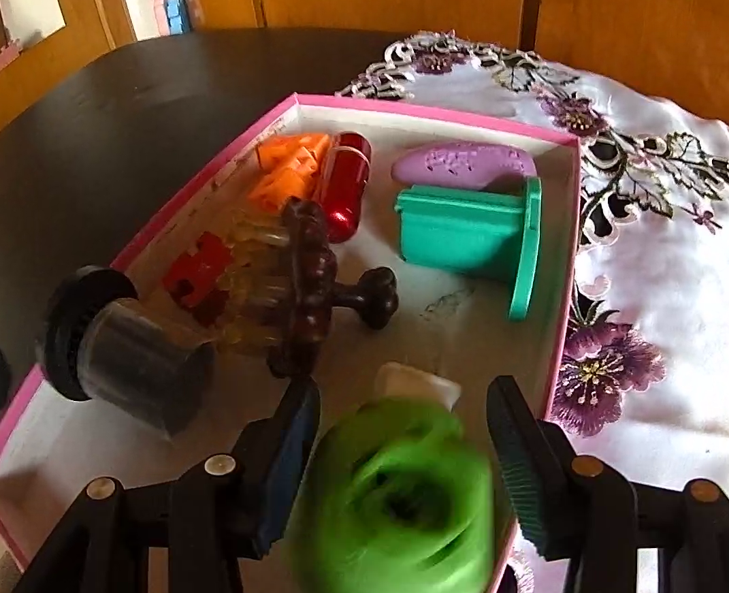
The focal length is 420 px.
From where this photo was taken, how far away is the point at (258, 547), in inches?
2.6
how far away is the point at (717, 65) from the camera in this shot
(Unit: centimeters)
26.0
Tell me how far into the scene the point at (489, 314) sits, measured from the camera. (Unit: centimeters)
16.9
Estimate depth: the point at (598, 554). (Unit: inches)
2.0
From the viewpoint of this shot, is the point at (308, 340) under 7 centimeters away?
No.
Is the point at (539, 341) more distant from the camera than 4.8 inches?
Yes.
